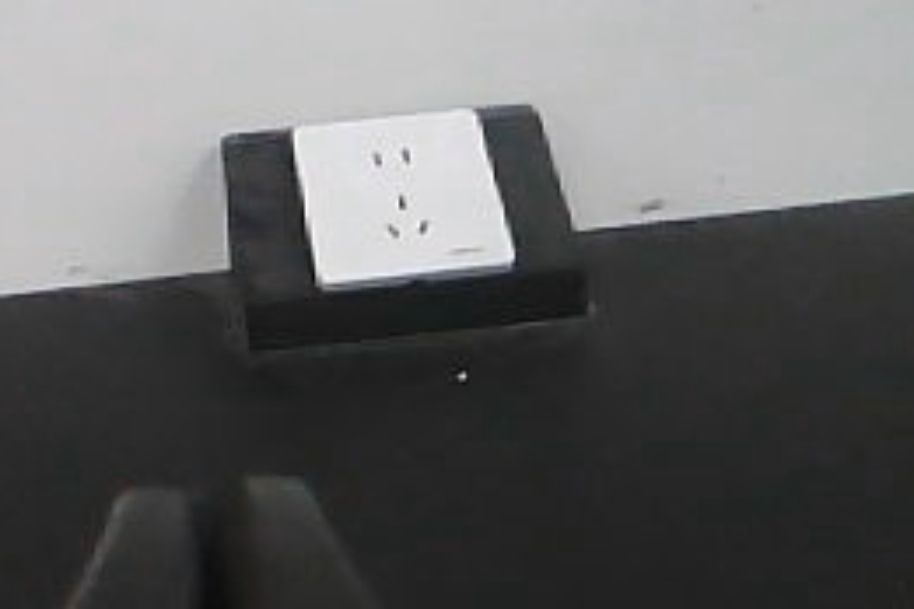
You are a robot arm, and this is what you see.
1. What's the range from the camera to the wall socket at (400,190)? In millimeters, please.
762
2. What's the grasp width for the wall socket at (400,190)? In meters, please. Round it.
0.08
